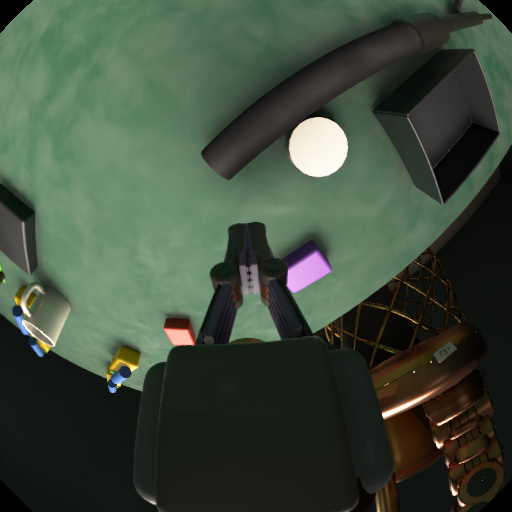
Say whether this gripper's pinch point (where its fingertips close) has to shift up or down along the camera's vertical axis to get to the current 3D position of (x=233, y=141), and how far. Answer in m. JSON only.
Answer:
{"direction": "up", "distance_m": 0.070}

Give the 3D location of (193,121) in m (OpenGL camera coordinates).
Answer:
(-0.049, 0.106, -0.132)

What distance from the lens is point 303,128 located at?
0.12m

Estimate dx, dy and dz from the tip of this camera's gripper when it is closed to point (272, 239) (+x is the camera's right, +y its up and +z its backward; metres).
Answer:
(0.022, 0.012, -0.072)

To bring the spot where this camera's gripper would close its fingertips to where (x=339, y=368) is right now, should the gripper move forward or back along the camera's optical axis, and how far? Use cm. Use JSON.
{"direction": "back", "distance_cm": 8.9}

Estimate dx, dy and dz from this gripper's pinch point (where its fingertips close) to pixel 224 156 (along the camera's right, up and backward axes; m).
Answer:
(-0.016, 0.062, 0.011)

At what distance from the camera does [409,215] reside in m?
0.20

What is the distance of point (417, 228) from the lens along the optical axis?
21.0 cm

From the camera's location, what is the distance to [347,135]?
14.4 centimetres

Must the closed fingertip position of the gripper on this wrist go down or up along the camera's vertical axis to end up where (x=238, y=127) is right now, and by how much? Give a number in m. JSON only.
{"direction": "up", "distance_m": 0.079}

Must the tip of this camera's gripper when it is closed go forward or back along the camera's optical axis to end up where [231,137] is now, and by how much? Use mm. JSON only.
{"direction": "back", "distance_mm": 18}

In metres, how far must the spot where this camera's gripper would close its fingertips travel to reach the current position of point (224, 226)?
0.07

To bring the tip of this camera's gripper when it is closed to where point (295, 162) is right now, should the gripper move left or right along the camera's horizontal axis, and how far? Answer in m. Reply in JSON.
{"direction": "right", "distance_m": 0.035}

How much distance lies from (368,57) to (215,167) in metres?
0.14

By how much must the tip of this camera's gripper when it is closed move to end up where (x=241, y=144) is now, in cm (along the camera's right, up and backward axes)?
(-0.4, 6.8, 1.6)

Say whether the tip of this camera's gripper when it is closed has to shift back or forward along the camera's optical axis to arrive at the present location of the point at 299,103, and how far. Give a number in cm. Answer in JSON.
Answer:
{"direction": "back", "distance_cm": 3.3}

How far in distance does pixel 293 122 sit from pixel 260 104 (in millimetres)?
25

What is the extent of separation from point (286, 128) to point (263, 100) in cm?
2.5

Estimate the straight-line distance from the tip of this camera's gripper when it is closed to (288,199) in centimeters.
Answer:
7.4

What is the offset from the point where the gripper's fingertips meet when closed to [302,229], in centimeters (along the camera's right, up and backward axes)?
(5.2, 2.2, -6.7)
